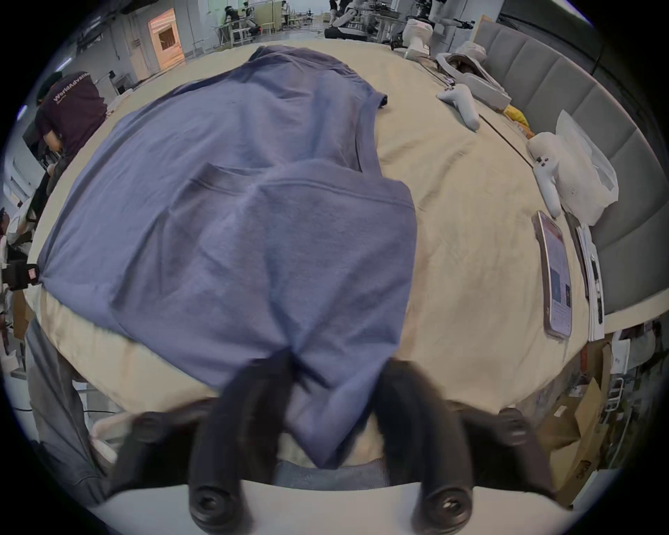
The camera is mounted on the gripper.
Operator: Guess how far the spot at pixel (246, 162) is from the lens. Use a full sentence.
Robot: The range from the camera to the spot at pixel (246, 162) is 0.150 meters.
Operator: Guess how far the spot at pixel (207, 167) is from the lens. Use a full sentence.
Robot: The range from the camera to the spot at pixel (207, 167) is 0.137 meters.
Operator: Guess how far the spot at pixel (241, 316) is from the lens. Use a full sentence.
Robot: The range from the camera to the spot at pixel (241, 316) is 0.105 meters.
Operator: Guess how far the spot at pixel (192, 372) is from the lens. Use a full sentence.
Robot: The range from the camera to the spot at pixel (192, 372) is 0.096 meters.
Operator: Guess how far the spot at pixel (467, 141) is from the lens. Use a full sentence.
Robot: The range from the camera to the spot at pixel (467, 141) is 0.202 meters.
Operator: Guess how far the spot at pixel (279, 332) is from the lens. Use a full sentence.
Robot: The range from the camera to the spot at pixel (279, 332) is 0.109 meters.
